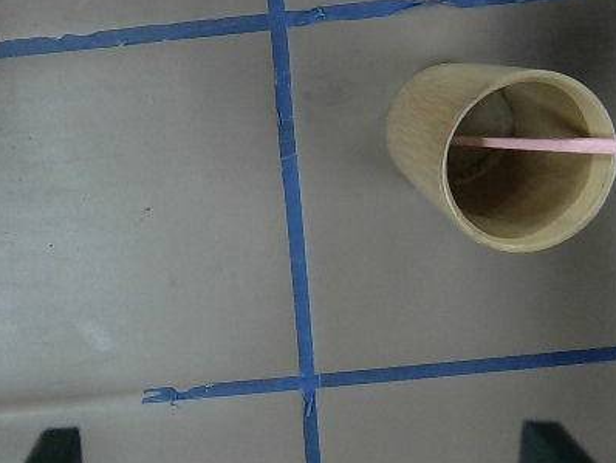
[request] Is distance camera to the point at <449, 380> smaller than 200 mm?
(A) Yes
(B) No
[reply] B
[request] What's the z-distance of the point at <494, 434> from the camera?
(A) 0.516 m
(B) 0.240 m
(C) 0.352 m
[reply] A
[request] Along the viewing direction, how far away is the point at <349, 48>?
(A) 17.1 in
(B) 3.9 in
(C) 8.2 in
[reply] A
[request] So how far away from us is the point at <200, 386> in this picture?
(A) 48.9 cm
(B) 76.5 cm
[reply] A
